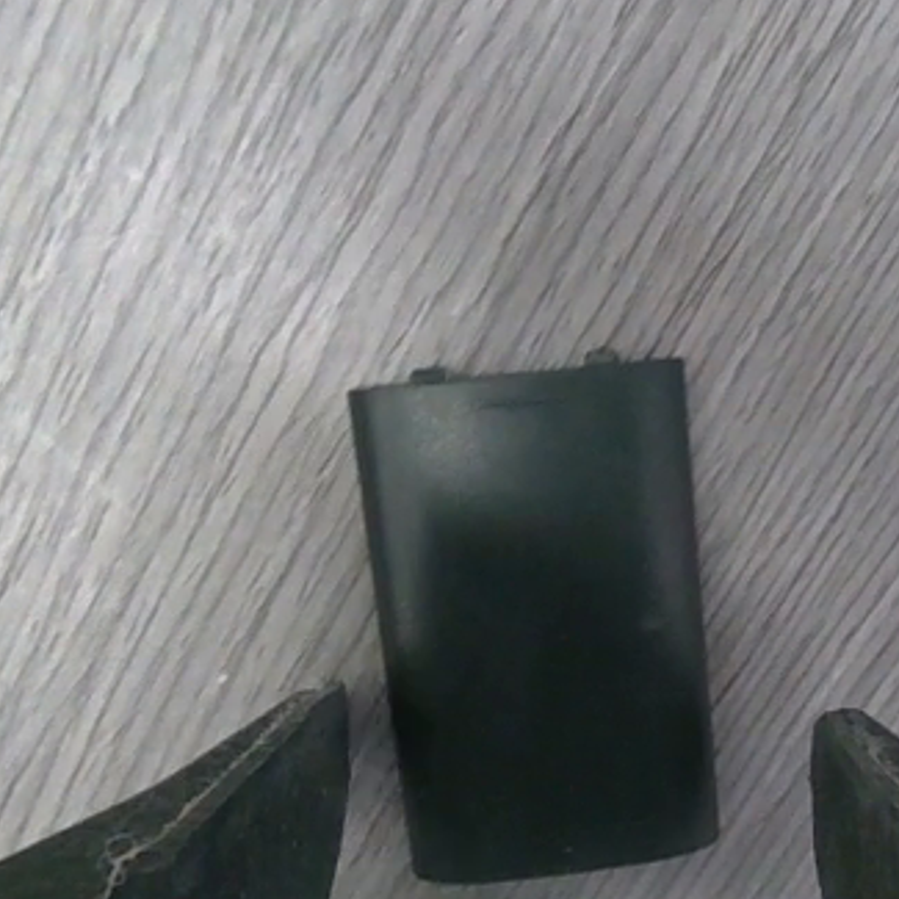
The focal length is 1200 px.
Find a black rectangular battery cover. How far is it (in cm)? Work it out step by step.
Pixel: (529, 526)
Endpoints: (516, 375), (557, 872)
Span in pixels = √((557 − 516)² + (872 − 375)²) = 499 px
Physical span ≈ 6.1 cm
Depth = focal length × physical span / span in pixels = 1200 × 6.1 / 499 = 14.7 cm
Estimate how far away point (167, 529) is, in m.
0.143
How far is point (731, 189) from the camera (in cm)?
13.8
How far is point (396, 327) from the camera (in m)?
0.139
